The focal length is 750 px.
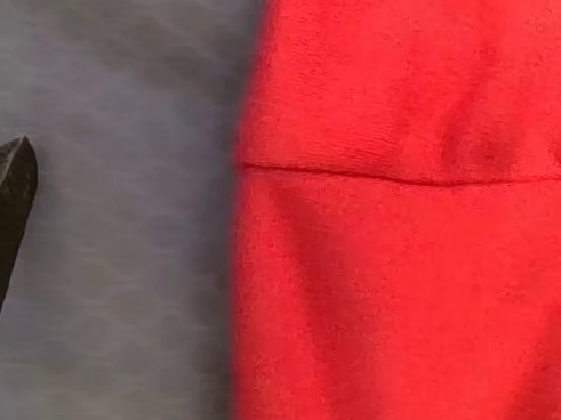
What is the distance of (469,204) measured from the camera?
14.1 cm

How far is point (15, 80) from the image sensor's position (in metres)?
0.128

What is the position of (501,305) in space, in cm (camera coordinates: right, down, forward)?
(4.1, 1.8, 14.5)

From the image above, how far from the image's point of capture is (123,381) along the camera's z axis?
13.7 centimetres

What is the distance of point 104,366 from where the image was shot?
0.136m

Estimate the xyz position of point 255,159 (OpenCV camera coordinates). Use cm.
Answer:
(-0.5, -0.9, 13.3)

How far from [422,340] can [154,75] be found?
0.069 meters

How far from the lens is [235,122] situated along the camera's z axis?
0.450 ft

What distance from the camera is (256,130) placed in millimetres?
132

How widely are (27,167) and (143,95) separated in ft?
0.083

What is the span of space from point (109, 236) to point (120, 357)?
22mm

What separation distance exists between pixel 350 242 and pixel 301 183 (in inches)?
0.56

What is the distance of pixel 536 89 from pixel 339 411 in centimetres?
7.0

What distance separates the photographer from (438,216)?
140mm

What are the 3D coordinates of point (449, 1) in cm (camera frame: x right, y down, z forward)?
(3.0, -3.8, 13.7)

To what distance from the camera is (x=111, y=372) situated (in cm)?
13.6

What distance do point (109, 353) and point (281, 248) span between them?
0.037 m

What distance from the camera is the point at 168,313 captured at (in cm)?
13.8
